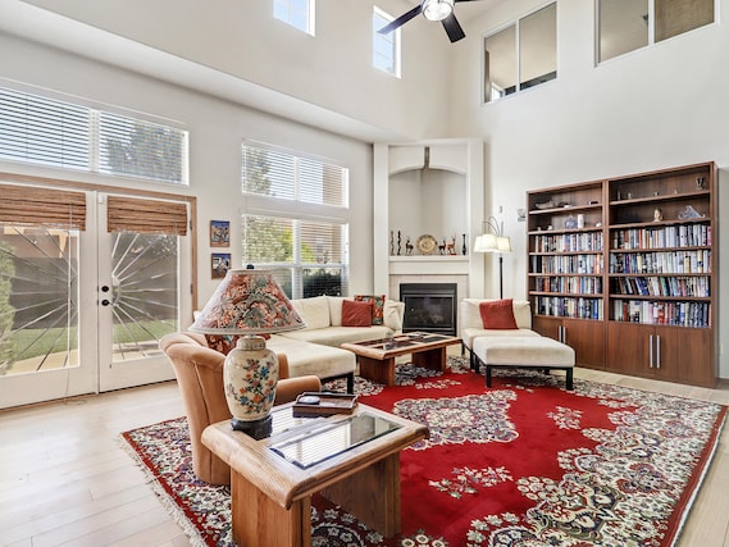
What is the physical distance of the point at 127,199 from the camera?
4178 millimetres

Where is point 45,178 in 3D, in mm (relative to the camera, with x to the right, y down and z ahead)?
(-2981, -885, 3693)

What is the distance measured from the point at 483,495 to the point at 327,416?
0.96 meters

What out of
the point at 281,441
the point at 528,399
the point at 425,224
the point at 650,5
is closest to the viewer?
the point at 281,441

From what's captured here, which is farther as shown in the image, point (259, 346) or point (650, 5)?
point (650, 5)

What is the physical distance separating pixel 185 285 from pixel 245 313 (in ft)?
11.1

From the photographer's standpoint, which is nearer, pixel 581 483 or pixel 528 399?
pixel 581 483

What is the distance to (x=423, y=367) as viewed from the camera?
195 inches

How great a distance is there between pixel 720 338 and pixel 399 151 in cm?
490

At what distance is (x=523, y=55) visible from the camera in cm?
632

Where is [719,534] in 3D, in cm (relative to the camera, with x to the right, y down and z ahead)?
(163, 120, 190)

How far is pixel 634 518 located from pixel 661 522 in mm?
111

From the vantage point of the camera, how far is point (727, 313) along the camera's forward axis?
14.6ft

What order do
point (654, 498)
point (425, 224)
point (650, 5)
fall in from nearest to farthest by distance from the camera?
1. point (654, 498)
2. point (650, 5)
3. point (425, 224)

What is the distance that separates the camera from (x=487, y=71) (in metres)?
6.82

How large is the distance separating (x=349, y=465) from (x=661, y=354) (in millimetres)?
4517

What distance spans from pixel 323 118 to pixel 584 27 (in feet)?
12.3

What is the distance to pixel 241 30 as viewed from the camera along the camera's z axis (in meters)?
4.45

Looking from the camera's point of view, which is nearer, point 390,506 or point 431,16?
point 390,506

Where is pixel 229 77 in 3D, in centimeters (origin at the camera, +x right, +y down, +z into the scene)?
(-149, -216, 441)

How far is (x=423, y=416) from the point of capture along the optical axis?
331cm

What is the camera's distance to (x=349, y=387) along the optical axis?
386 centimetres

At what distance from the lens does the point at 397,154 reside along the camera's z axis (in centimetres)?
684
